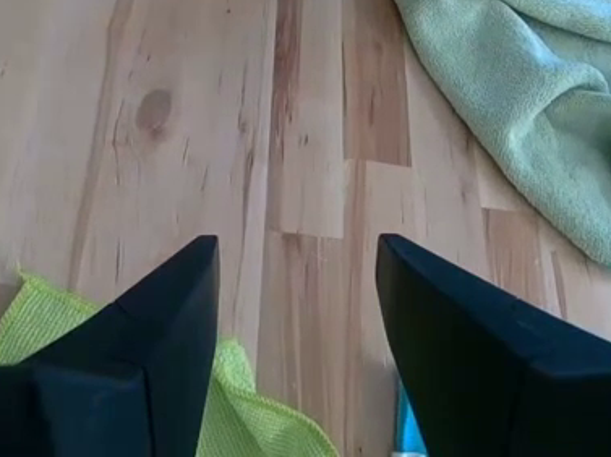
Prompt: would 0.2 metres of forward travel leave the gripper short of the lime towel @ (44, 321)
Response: no

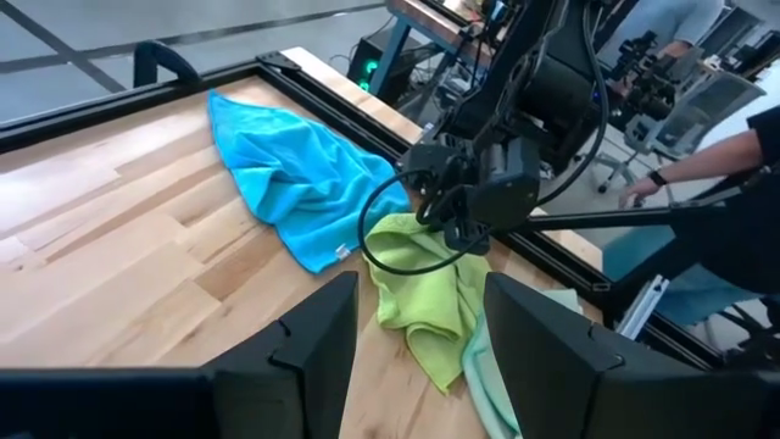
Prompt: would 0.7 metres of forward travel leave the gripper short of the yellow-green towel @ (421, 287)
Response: no

